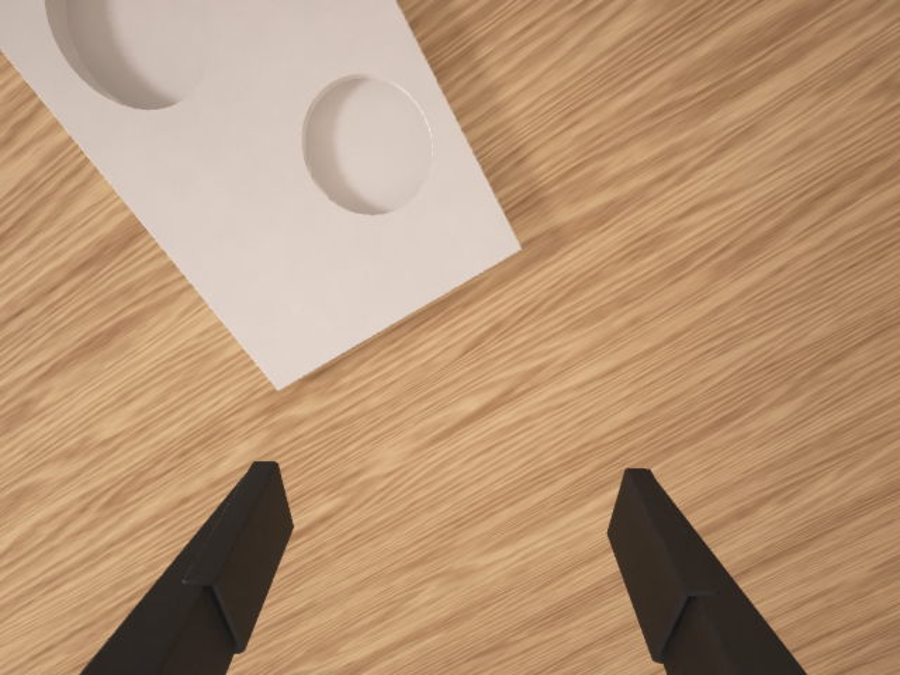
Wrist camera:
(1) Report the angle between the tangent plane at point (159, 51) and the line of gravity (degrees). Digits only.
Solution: 90
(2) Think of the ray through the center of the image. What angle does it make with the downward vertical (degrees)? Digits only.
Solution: 19
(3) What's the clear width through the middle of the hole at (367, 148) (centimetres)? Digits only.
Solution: 5
